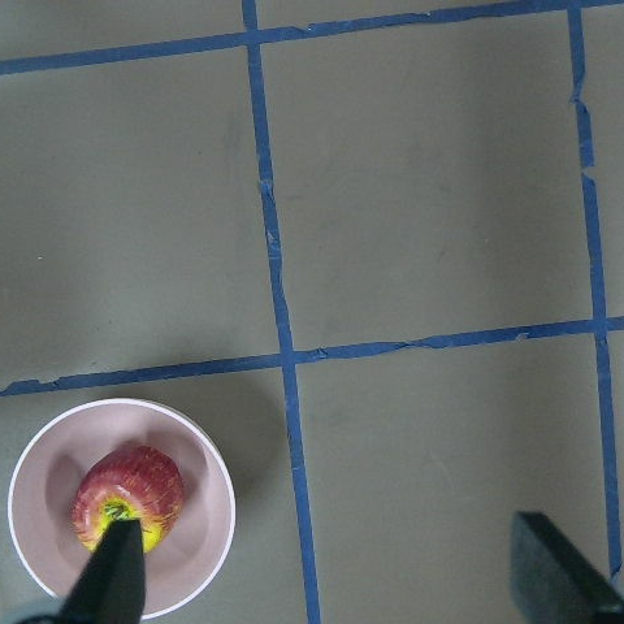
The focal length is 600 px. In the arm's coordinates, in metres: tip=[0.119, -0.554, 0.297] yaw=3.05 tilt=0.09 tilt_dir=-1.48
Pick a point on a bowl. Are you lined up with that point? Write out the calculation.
Bowl: pixel (199, 456)
Spot straight below the gripper: (302, 386)
Error right in the image ≈ -0.079 m
Error up in the image ≈ -0.051 m
Image right, in the arm's axes = (cos(yaw), sin(yaw)) = (cos(3.05), sin(3.05)) = (-0.996, 0.091)
Image up, in the arm's axes = (-sin(yaw), cos(yaw)) = (-0.091, -0.996)
Move = error right · image right + error up · image up = -0.079 · (-0.996, 0.091) + (-0.051) · (-0.091, -0.996) = (0.083, 0.044) m
New position = tip + move = (0.119, -0.554) + (0.083, 0.044) = (0.202, -0.510) m
Distance to move = √(0.083² + 0.044²) = 0.094 m
Lined up (within 0.02 m)? 0.094 ≥ 0.02, so no
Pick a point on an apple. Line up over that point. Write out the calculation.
Apple: pixel (130, 499)
Spot straight below the gripper: (302, 386)
Error right in the image ≈ -0.118 m
Error up in the image ≈ -0.068 m
Image right, in the arm's axes = (cos(yaw), sin(yaw)) = (cos(3.05), sin(3.05)) = (-0.996, 0.091)
Image up, in the arm's axes = (-sin(yaw), cos(yaw)) = (-0.091, -0.996)
Move = error right · image right + error up · image up = -0.118 · (-0.996, 0.091) + (-0.068) · (-0.091, -0.996) = (0.124, 0.057) m
New position = tip + move = (0.119, -0.554) + (0.124, 0.057) = (0.243, -0.497) m
Distance to move = √(0.124² + 0.057²) = 0.136 m
Lined up before the move (within 0.02 m)? 0.136 ≥ 0.02, so no
